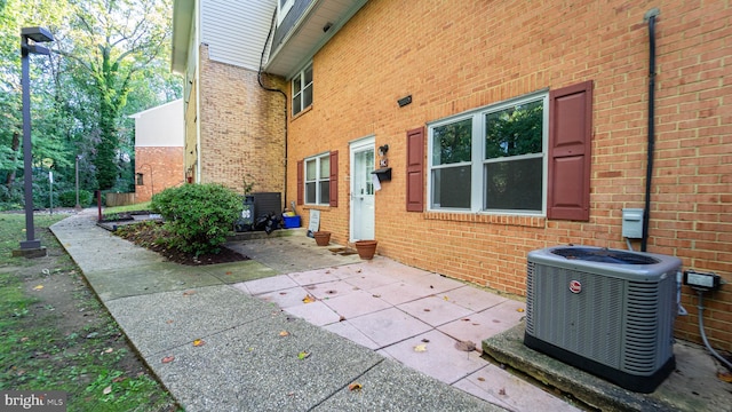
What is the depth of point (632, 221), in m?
2.699
